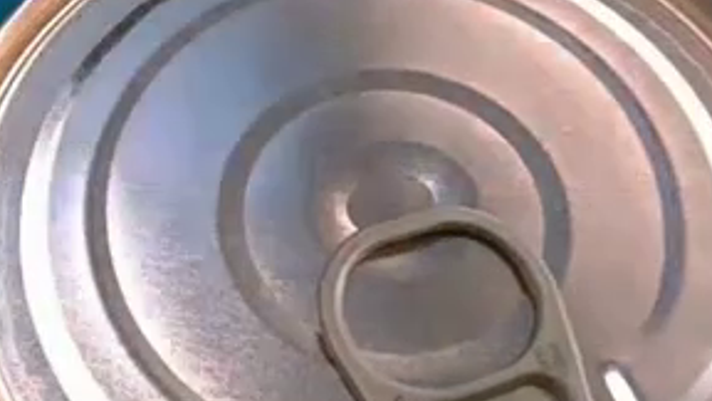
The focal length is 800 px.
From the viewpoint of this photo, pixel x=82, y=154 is 80 millimeters away.
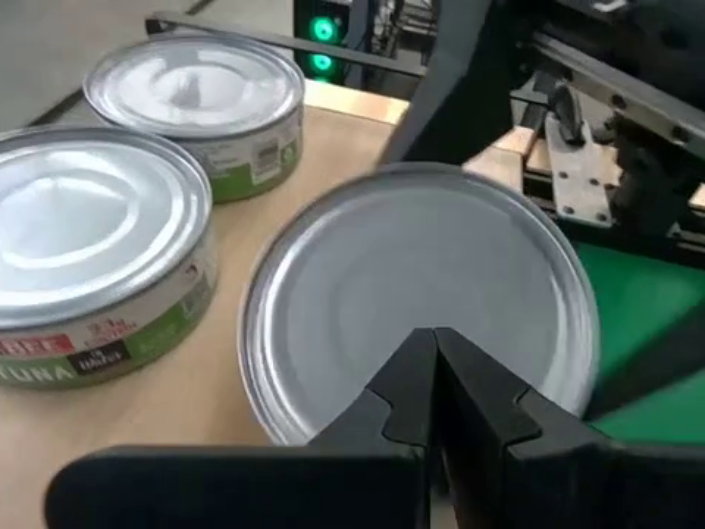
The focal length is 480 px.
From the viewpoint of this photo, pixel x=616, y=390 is 84 millimeters away.
